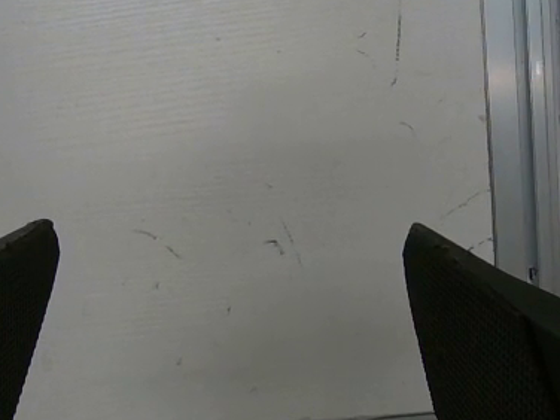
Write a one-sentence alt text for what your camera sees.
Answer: Two dark, textured gripper fingers reach over a scuffed, pale surface with a silvery metal strip along the right side.
Going by depth from the camera, is pixel (373, 32) the nearer one relative to pixel (43, 271)?
Answer: No.
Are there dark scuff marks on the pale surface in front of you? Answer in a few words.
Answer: Yes, there are several.
What's the depth of pixel (119, 285) in this frame (inches)? Number only.
Answer: 15.6
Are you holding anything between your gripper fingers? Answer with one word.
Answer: No
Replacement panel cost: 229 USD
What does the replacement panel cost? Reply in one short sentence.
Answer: The replacement panel costs 229 USD.
